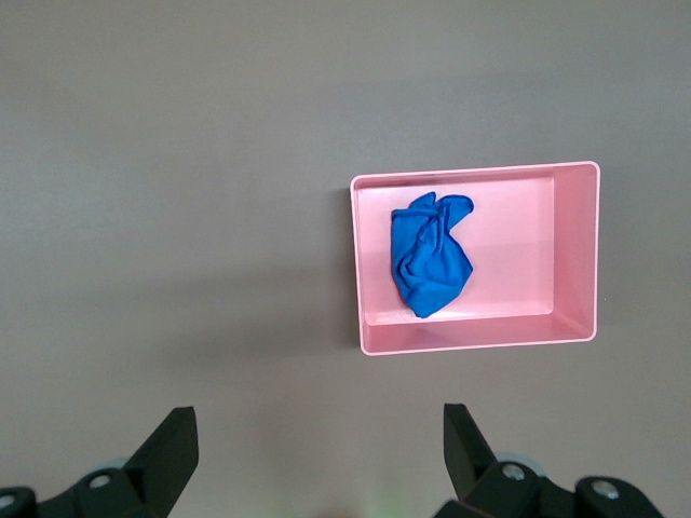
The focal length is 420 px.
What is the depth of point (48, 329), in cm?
66.7
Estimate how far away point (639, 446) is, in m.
0.691
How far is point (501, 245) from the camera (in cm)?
64.2
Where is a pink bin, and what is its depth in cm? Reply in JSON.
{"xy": [529, 234], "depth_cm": 63.9}
